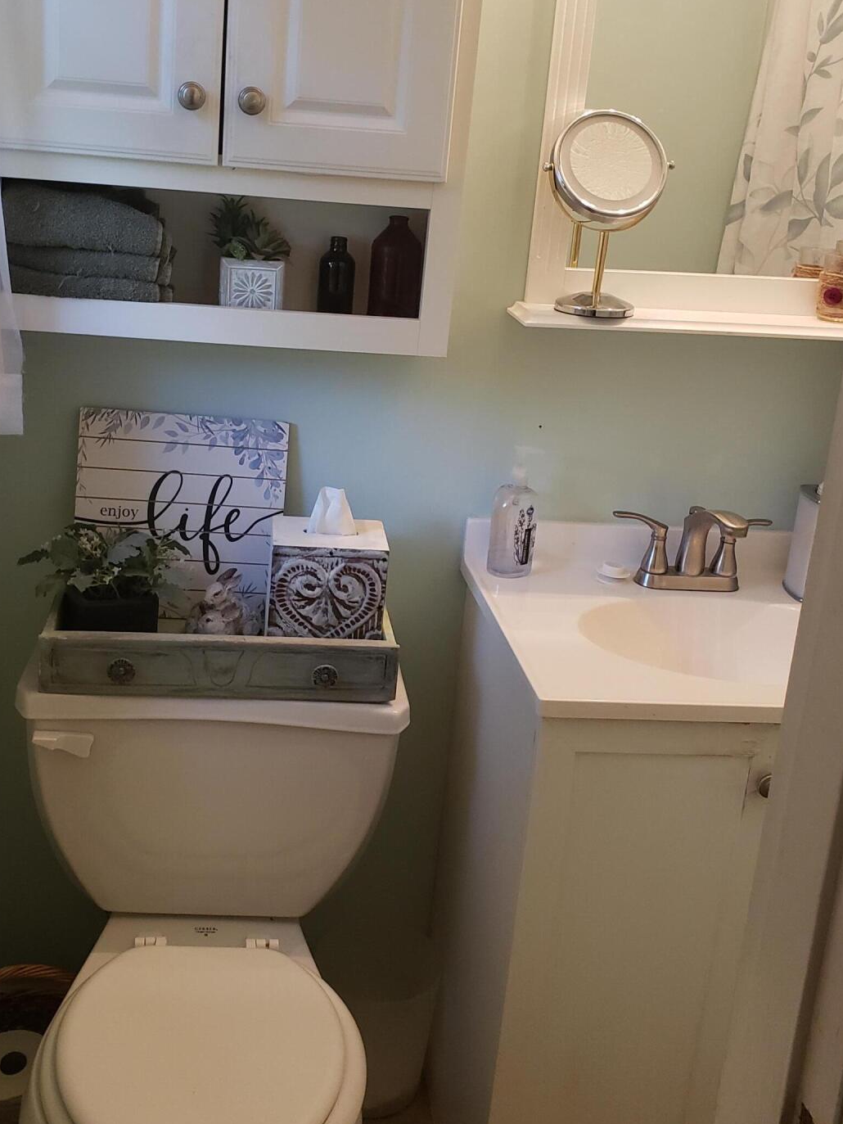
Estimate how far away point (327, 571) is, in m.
1.577
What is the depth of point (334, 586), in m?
1.585
